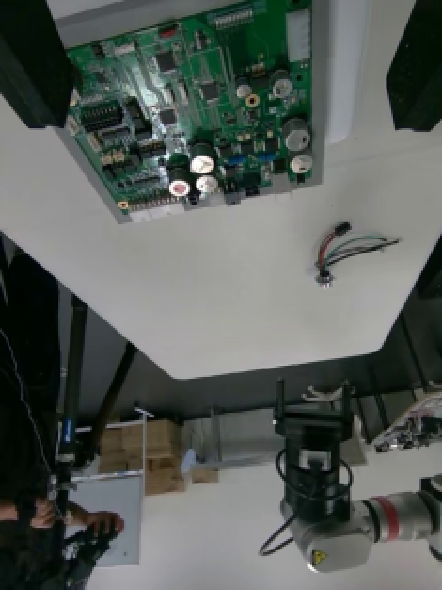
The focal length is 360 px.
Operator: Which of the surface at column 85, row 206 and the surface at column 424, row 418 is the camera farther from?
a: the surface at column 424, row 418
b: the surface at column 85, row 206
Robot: a
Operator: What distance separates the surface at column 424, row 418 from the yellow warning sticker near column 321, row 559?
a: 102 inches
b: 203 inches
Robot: a
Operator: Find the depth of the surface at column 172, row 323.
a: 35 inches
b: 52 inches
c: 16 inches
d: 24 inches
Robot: a
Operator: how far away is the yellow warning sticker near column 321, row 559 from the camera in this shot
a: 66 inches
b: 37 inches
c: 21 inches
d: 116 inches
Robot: c
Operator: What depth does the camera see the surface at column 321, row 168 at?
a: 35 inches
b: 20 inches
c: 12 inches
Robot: c
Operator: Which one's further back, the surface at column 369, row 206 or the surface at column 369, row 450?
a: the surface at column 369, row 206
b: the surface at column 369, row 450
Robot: b
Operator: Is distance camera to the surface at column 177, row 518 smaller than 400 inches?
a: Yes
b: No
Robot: a
